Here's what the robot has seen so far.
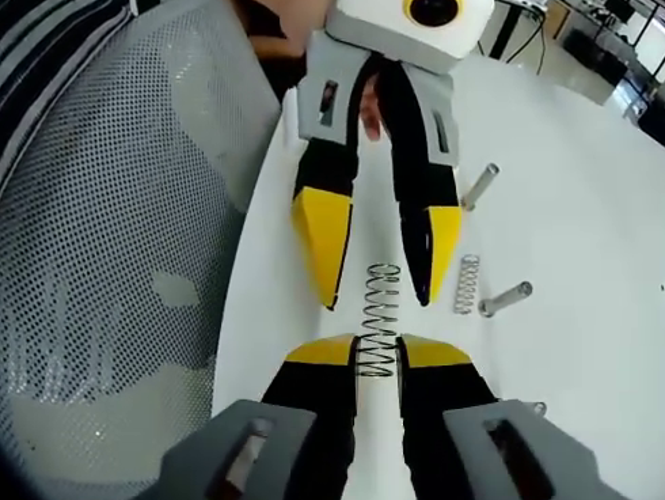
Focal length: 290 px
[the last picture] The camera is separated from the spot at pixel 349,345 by 108 millimetres.
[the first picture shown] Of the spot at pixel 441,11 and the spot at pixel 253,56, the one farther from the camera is the spot at pixel 253,56.
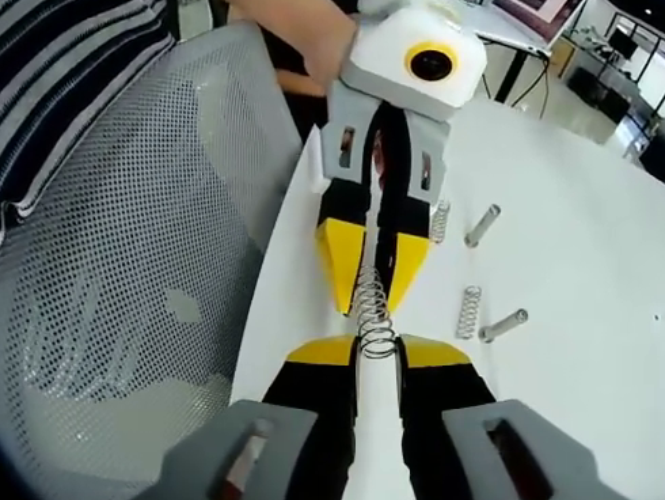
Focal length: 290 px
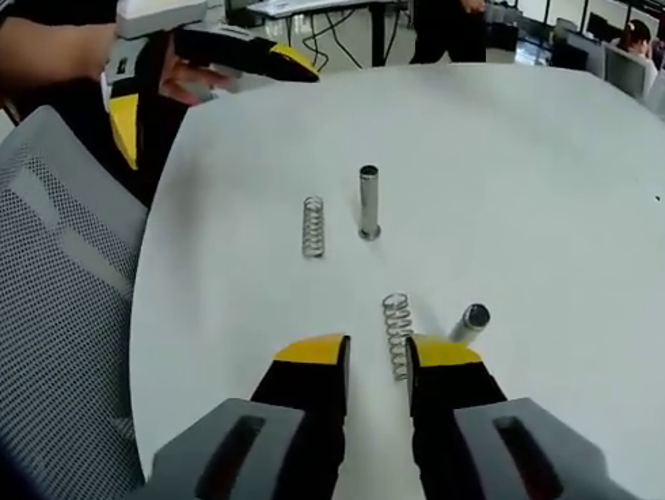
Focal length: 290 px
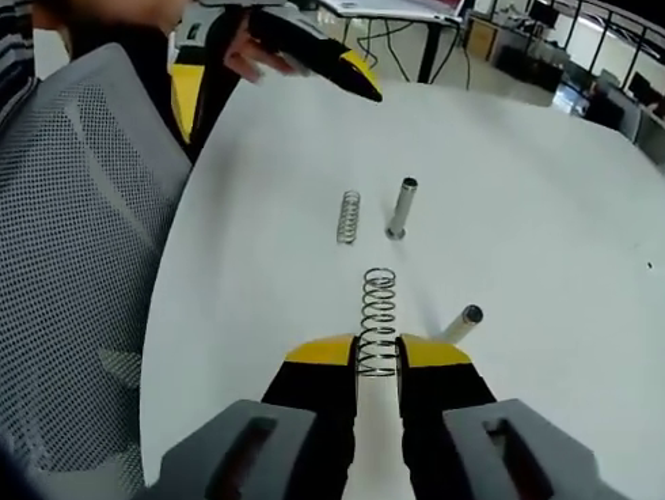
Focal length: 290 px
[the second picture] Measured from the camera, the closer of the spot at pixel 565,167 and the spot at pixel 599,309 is the spot at pixel 599,309.
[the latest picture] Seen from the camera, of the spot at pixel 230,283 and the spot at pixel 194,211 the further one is the spot at pixel 194,211.
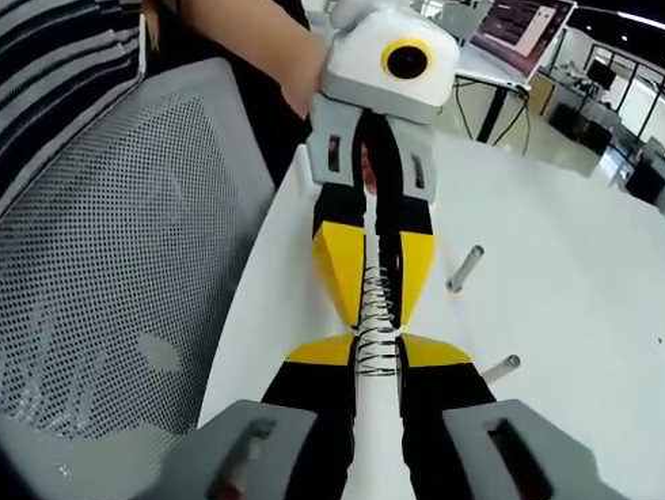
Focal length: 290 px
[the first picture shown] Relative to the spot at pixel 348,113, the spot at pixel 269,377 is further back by 59 millimetres.
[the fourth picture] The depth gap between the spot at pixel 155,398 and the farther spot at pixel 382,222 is 115 millimetres.
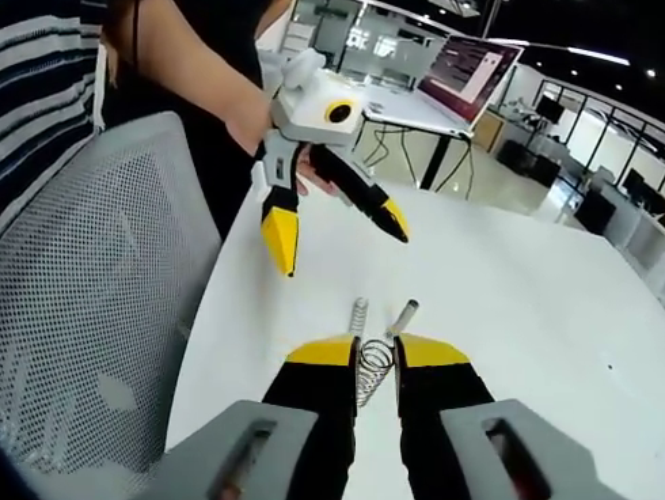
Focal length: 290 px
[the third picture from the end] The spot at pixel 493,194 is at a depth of 304 millimetres.
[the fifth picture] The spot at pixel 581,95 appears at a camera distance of 2715 millimetres.
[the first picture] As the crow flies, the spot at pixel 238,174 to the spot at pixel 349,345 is 215 millimetres.
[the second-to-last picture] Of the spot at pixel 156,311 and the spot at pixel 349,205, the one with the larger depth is the spot at pixel 156,311.
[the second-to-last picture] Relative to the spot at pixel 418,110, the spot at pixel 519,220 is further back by 230 millimetres.
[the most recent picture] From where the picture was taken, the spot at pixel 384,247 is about 437 millimetres away.
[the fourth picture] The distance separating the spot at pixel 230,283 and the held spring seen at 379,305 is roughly 112 millimetres.
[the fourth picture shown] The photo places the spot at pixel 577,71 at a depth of 2659 millimetres.
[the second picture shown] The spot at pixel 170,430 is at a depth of 154 millimetres.
